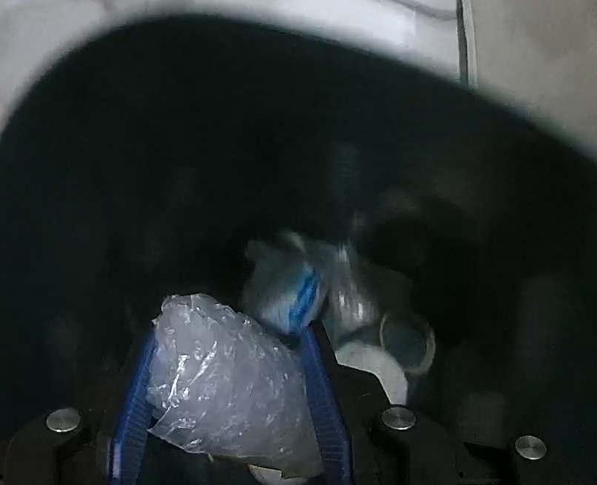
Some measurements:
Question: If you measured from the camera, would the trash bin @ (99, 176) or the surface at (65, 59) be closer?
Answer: the surface at (65, 59)

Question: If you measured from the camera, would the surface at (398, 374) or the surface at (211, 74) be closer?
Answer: the surface at (211, 74)

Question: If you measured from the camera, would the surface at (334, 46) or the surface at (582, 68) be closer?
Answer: the surface at (334, 46)

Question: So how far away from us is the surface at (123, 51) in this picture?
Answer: 10.8 cm

